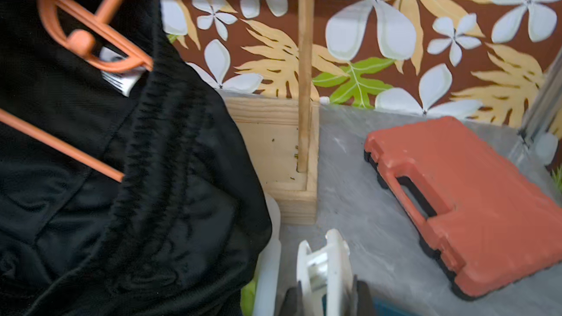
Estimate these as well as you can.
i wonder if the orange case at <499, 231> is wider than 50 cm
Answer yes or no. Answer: no
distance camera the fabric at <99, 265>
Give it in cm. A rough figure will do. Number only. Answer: 18
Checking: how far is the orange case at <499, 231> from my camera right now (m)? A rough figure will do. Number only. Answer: 0.36
